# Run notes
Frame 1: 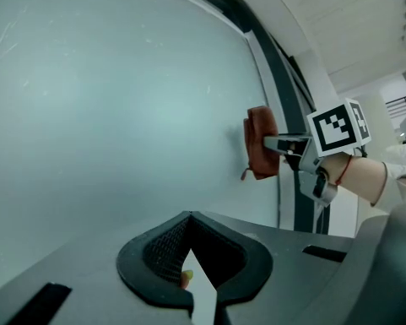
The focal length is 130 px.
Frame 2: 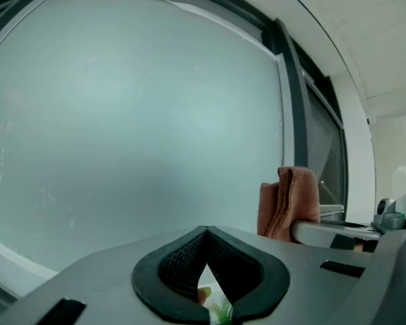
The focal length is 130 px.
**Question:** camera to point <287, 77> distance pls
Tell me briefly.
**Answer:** 57.0 centimeters from the camera.

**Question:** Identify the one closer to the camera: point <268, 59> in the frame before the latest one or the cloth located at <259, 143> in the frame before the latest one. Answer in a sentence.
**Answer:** That would be the cloth located at <259, 143> in the frame before the latest one.

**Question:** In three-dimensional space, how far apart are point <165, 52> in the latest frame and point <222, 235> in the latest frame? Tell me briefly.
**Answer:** Around 54.3 centimeters, point to point.

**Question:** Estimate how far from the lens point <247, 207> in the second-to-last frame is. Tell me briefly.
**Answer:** 30.6 centimeters from the camera.

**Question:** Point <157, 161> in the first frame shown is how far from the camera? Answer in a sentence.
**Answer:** Its depth is about 18.5 centimeters.

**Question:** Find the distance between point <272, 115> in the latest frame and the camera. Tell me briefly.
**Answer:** Maybe 53.8 centimeters.

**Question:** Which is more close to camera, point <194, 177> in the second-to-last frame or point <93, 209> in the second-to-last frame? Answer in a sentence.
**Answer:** The closer one is point <93, 209> in the second-to-last frame.

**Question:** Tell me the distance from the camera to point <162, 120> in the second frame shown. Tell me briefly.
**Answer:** Estimated at 34.7 centimeters.

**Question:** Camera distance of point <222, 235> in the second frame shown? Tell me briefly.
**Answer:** Around 8.9 centimeters.

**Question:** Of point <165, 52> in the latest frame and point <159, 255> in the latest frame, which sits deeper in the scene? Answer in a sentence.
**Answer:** Point <165, 52> in the latest frame is deeper.

